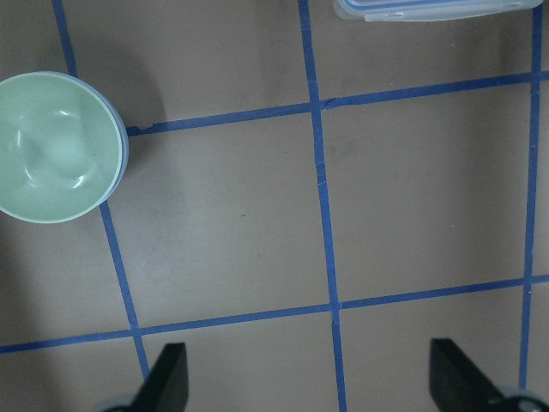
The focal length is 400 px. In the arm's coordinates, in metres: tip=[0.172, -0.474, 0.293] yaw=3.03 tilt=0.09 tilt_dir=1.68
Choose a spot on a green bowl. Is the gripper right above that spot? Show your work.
Green bowl: pixel (63, 137)
Spot straight below the gripper: (282, 206)
Offset right in the image ≈ -0.228 m
Offset up in the image ≈ 0.081 m
Image right, in the arm's axes = (cos(yaw), sin(yaw)) = (cos(3.03), sin(3.03)) = (-0.994, 0.111)
Image up, in the arm's axes = (-sin(yaw), cos(yaw)) = (-0.111, -0.994)
Move = offset right × image right + offset up × image up = -0.228 × (-0.994, 0.111) + 0.081 × (-0.111, -0.994) = (0.218, -0.106) m
New position = tip + move = (0.172, -0.474) + (0.218, -0.106) = (0.390, -0.580) m
Distance to move = √(0.218² + (-0.106)²) = 0.242 m
Lined up (within 0.02 m)? 0.242 ≥ 0.02, so no
